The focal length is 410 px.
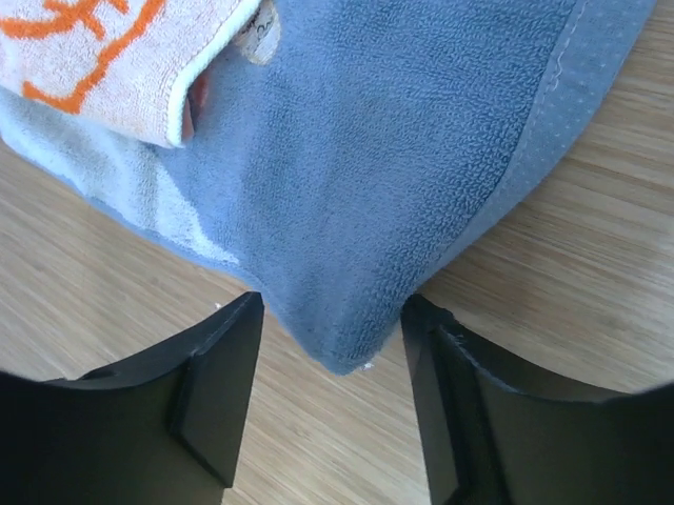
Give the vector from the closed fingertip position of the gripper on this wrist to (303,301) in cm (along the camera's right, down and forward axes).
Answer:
(-1.0, 0.1, 0.7)

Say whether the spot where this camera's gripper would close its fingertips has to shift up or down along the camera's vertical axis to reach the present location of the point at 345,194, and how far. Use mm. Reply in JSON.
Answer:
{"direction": "up", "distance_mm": 38}

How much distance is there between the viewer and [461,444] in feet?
0.268

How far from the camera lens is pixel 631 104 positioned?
0.343ft

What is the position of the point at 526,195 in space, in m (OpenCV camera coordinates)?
(0.055, -0.017, 0.121)

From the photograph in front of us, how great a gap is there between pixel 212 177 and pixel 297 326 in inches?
2.82

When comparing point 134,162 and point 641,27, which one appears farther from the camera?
point 134,162

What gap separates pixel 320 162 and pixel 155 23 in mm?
80

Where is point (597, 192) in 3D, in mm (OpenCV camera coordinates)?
(72, -17, 113)

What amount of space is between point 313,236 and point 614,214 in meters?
0.094

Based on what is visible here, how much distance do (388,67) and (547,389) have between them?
9.9 cm

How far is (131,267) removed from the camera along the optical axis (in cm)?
22.9

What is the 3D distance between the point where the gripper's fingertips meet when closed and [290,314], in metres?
0.021

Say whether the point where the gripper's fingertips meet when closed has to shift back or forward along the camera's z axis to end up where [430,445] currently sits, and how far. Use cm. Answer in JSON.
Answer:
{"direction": "back", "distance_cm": 4.0}

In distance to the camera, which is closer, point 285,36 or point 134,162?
point 285,36

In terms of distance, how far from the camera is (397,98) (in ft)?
0.405

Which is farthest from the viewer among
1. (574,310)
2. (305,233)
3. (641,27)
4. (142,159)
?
(142,159)

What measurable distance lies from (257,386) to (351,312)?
8.9 centimetres

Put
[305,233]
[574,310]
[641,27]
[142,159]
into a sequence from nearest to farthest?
[641,27] → [574,310] → [305,233] → [142,159]

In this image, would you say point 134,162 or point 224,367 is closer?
point 224,367

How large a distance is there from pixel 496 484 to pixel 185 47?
15.7 centimetres

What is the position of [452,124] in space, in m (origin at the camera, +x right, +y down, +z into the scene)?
(0.032, -0.036, 0.117)

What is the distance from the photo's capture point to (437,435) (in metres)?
0.101

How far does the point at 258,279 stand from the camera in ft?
0.562

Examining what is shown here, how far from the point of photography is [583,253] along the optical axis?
119 mm

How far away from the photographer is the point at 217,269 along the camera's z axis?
0.186 metres

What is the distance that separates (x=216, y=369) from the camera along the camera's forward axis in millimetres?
93
